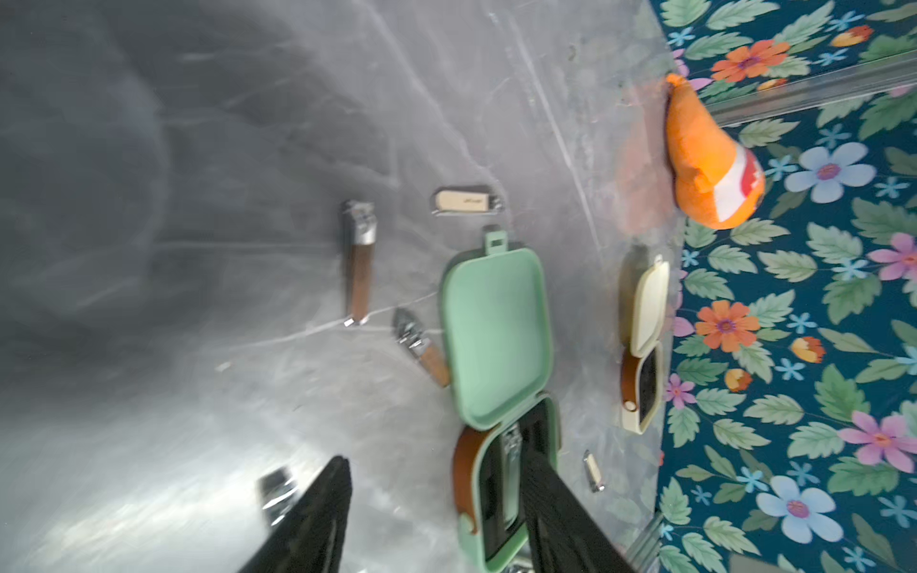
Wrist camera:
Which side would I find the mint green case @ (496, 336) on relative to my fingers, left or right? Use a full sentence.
To line up with the mint green case @ (496, 336), the gripper must shift right.
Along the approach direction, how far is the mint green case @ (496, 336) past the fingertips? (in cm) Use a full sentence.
Measured along the approach axis, the fingertips are short of the mint green case @ (496, 336) by 13.6 centimeters.
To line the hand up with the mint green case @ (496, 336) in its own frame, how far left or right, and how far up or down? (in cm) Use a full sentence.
It's 4.0 centimeters right and 5.0 centimeters down in the gripper's frame.
